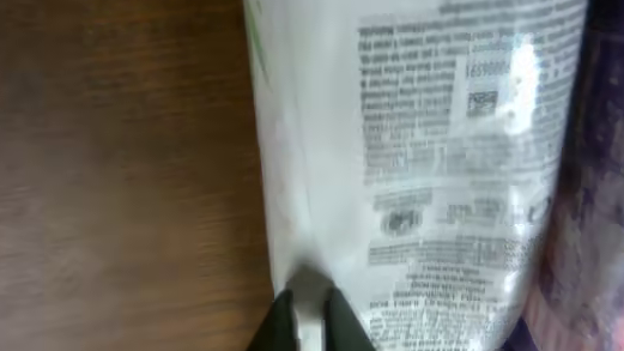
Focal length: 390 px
the spot at pixel <611, 279> or the spot at pixel <68, 103> nearer to camera The spot at pixel <611, 279> is in front.
Which is further off, the spot at pixel <149, 173> or the spot at pixel <307, 231>? The spot at pixel <149, 173> is farther.
How far is the spot at pixel <418, 206> from where the picture was taken? A rough figure will do. 0.07 m.
How far off is the spot at pixel <219, 174> from the spot at pixel <418, 206>? A rough figure will do. Roughly 0.06 m.
What distance is there between the spot at pixel <252, 327> and the spot at pixel <307, 231>? A rough figure will do. About 0.08 m apart.
how far is it the spot at pixel <68, 103> to the spot at pixel <611, 279>
A rough figure will do. Around 0.12 m, point to point.
Estimate the camera's range to the spot at pixel <219, 174>. A rough figure will do. Approximately 0.11 m.
